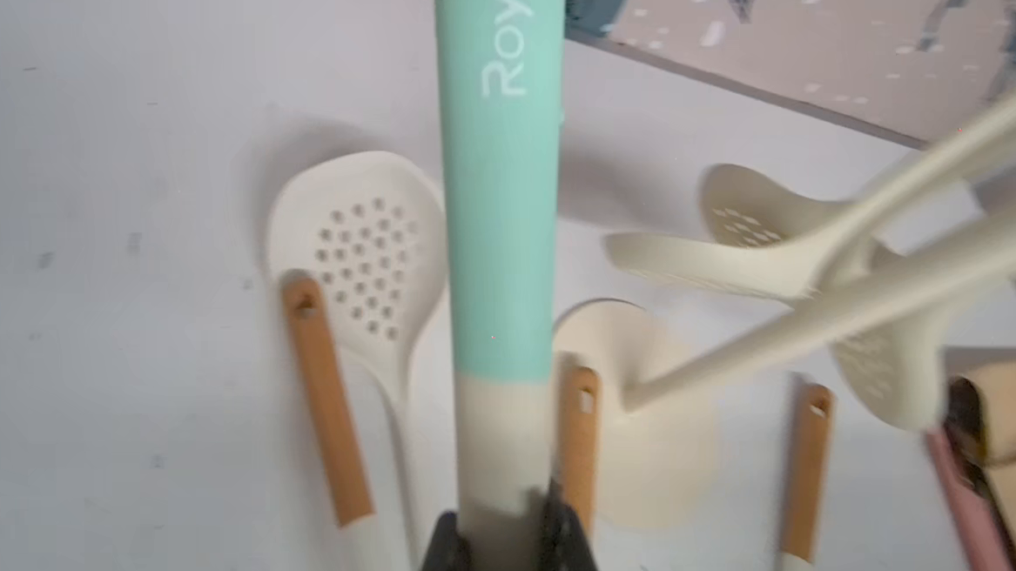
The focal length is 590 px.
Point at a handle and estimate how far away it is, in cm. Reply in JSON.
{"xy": [302, 296], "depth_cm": 31.8}
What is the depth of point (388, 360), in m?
0.344
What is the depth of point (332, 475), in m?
0.279
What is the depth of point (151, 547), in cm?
26.8
